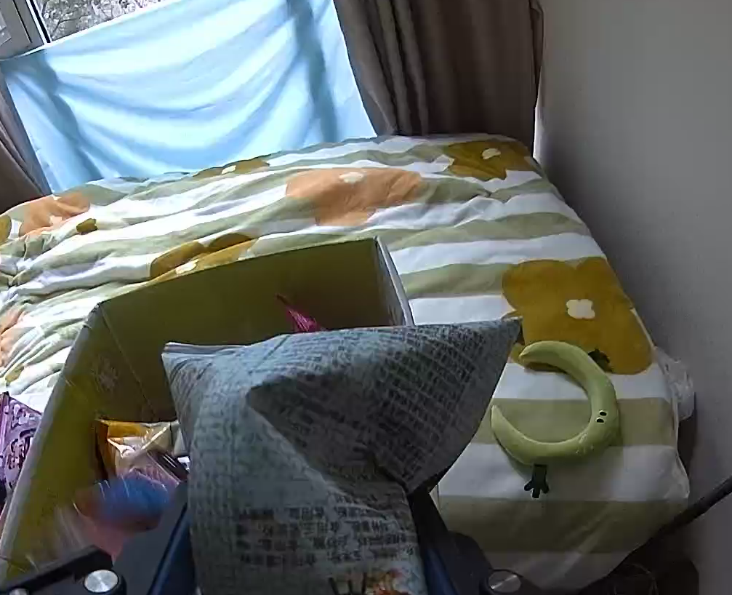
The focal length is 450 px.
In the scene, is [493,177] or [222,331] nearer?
[222,331]

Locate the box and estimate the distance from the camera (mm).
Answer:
(240, 294), 346 mm

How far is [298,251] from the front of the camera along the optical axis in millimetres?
333

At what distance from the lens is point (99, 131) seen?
138.3 cm

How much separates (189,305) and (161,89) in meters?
1.362

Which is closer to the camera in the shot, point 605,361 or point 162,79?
point 605,361

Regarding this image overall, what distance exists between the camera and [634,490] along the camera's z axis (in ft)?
1.522

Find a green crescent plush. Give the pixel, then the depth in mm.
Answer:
(604, 398), 525 mm

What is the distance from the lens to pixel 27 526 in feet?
0.630

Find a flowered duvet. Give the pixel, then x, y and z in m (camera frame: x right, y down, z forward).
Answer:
(298, 199), at (-0.143, -0.218, 0.962)

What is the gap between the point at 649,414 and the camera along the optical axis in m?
0.520

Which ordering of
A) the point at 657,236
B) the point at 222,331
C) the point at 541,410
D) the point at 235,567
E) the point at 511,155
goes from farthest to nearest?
the point at 511,155, the point at 657,236, the point at 541,410, the point at 222,331, the point at 235,567

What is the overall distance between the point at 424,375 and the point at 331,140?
1.553 metres

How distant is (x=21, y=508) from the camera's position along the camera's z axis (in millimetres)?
194

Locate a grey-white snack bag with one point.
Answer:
(320, 468)

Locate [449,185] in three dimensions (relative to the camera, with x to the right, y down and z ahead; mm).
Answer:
(188, -251, 957)

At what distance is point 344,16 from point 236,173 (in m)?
0.565

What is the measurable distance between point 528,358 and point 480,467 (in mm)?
182

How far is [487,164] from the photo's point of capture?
3.460 ft

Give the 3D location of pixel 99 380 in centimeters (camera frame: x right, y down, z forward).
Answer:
(-21.7, 6.2, 31.3)

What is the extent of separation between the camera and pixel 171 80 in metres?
1.321

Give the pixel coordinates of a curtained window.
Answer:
(182,76)
